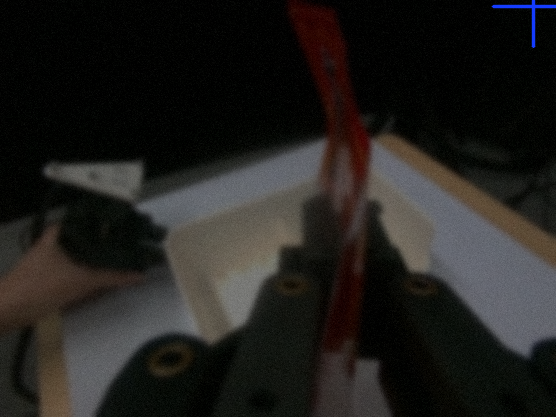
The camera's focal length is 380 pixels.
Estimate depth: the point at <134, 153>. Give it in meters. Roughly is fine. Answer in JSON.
{"estimate_m": 1.3}
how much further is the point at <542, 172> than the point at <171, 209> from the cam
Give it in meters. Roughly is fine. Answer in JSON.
{"estimate_m": 0.9}
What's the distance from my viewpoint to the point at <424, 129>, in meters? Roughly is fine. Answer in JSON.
{"estimate_m": 1.5}
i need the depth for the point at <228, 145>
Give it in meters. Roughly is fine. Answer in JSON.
{"estimate_m": 1.4}
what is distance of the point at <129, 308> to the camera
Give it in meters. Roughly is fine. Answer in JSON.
{"estimate_m": 0.4}
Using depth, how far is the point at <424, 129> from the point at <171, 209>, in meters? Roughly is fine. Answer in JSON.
{"estimate_m": 1.3}
